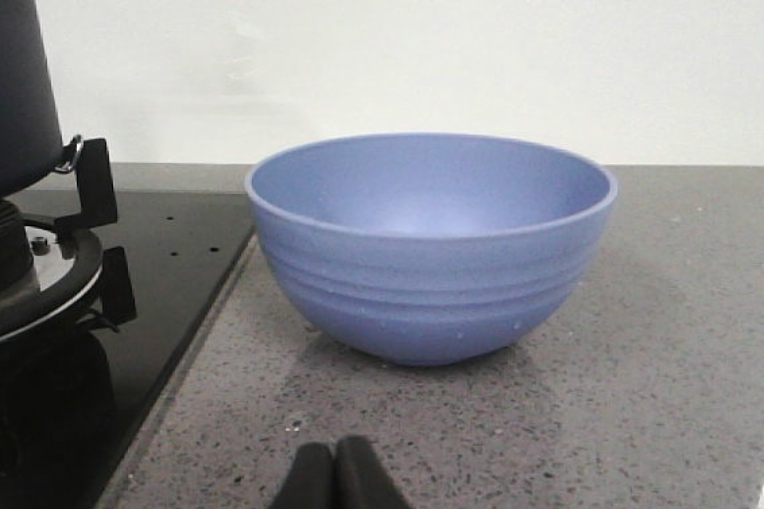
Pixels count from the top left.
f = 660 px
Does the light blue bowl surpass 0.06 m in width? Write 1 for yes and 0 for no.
1
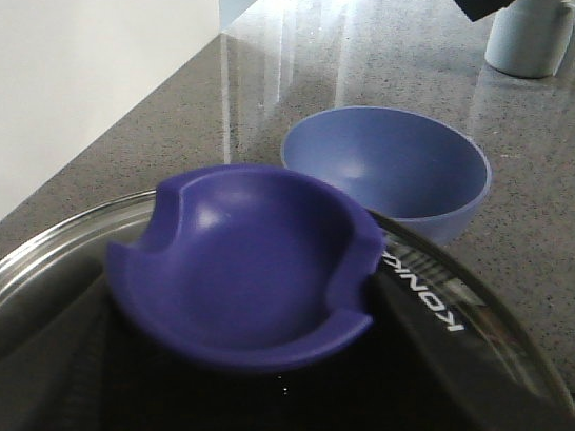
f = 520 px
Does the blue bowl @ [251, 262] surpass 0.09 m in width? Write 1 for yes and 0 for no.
0
